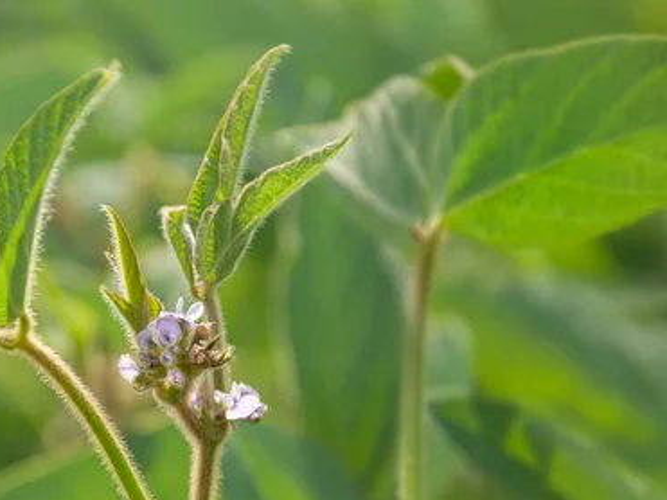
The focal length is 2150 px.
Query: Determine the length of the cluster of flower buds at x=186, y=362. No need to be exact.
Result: 2 cm
